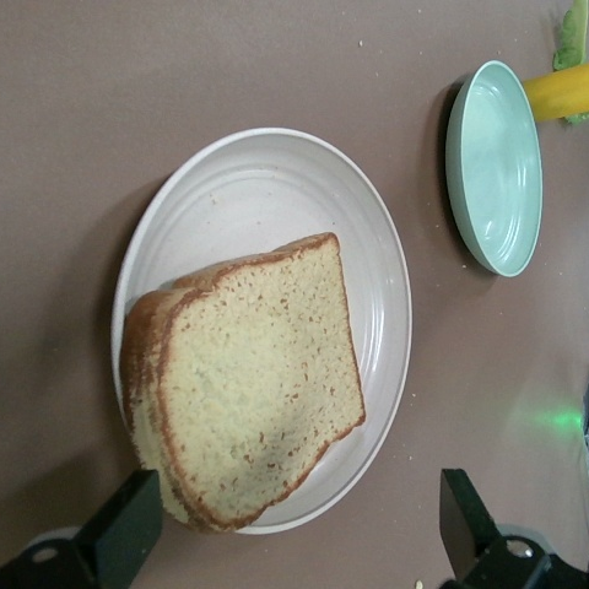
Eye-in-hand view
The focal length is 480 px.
Q: Where does the pale green plate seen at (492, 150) sit laterally compared with the fingertips?
1) 17.1 cm left 2) 17.1 cm right
A: 2)
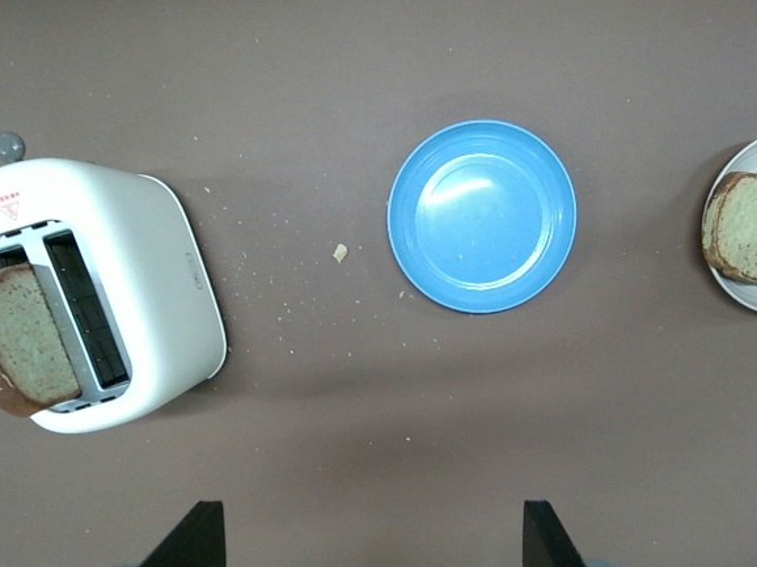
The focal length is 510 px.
Q: Where does the toaster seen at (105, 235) sit laterally compared with the fingertips?
1) 22.8 cm left 2) 22.8 cm right
A: 1)
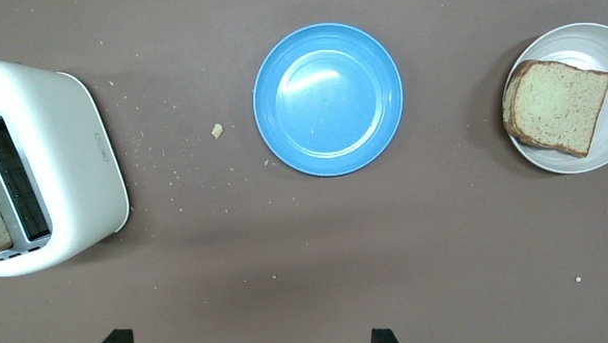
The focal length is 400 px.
Q: Where does the blue plate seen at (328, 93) sit laterally compared with the fingertips?
1) 7.6 cm left 2) 7.6 cm right
A: 2)
